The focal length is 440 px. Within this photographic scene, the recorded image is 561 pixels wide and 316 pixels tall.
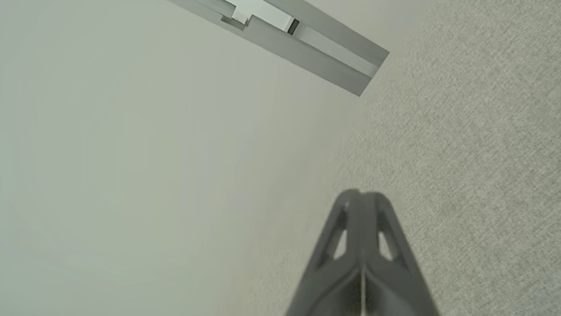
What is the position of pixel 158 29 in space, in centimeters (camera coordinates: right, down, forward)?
(-17.7, -18.9, 67.5)

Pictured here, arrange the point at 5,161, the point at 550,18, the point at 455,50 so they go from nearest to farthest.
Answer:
the point at 550,18 < the point at 455,50 < the point at 5,161

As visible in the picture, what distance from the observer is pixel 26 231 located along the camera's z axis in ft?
2.855

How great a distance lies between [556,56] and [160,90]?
63.1cm

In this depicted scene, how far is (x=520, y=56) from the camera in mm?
216

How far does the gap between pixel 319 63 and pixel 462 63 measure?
46.2cm

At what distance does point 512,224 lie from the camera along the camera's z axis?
179mm

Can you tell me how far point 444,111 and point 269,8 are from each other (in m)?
0.465

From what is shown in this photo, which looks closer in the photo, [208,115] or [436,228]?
[436,228]

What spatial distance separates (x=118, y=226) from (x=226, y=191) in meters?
0.209

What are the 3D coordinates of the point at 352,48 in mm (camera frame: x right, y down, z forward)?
(116, -179, 705)

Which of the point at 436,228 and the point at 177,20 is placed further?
the point at 177,20

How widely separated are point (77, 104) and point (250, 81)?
271 mm

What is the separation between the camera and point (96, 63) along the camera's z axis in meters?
0.698

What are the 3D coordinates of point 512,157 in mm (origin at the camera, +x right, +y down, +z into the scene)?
(109, 0, 193)

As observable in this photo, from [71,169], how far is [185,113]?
0.738 ft

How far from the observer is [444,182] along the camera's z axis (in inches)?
9.17

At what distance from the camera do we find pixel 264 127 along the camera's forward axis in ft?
2.577

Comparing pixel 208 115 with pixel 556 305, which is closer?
pixel 556 305

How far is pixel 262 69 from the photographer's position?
72.0cm

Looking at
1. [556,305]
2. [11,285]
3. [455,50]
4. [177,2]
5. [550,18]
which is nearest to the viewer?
[556,305]

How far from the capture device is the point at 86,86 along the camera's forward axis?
718 millimetres

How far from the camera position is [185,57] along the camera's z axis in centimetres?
70.2
